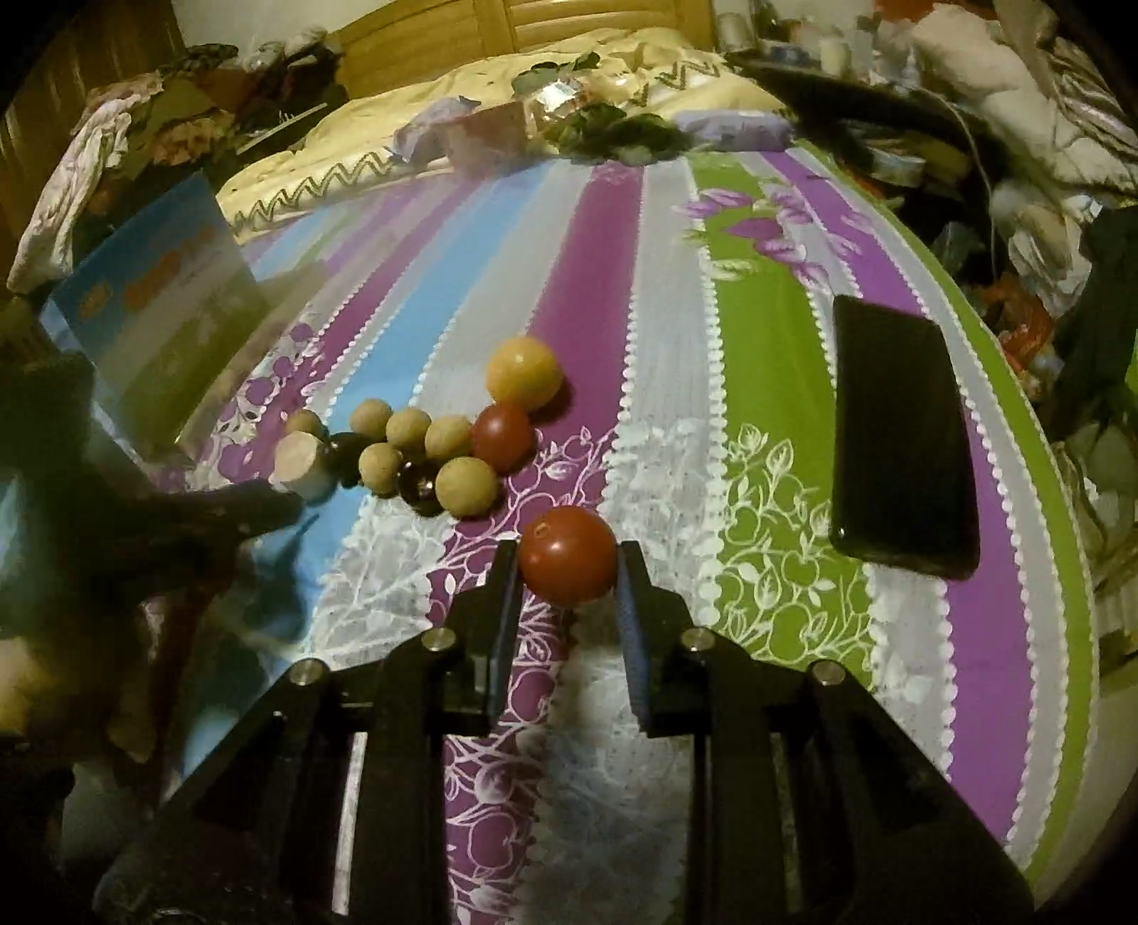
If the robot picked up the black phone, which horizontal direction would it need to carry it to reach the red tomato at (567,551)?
Left
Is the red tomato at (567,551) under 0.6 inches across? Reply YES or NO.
NO
